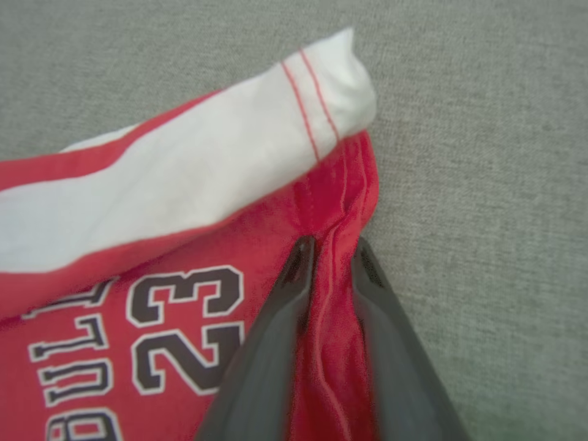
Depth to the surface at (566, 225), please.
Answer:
Its depth is about 0.08 m.
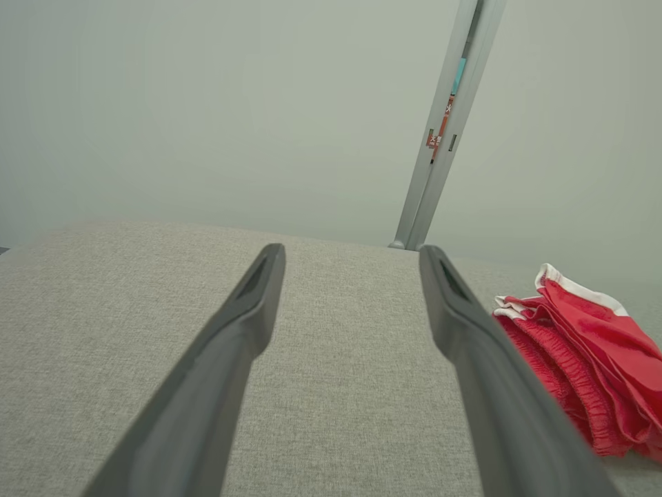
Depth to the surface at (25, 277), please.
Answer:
Its depth is about 0.31 m.
